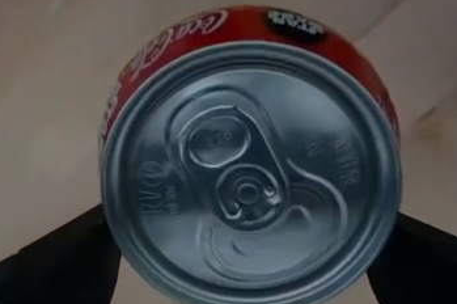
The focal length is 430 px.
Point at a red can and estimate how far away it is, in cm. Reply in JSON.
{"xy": [250, 161], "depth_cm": 7.7}
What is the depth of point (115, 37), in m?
0.188
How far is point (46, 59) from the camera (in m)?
0.192
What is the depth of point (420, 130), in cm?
19.3
